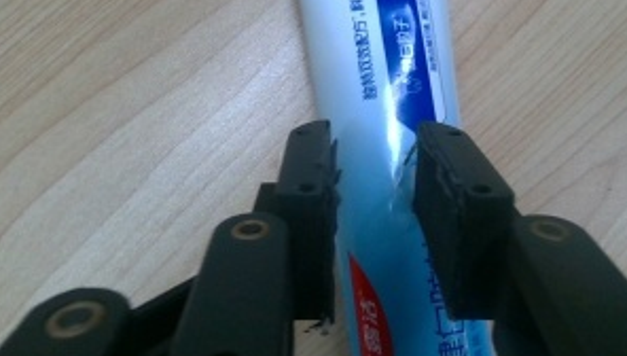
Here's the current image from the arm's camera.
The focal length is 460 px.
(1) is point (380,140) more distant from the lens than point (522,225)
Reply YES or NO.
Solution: YES.
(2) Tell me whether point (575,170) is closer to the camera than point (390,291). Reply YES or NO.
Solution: NO.
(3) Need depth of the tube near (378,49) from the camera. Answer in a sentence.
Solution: The camera is 121 mm from the tube near (378,49).
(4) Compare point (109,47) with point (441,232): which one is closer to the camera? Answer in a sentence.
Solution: I'd say point (441,232).
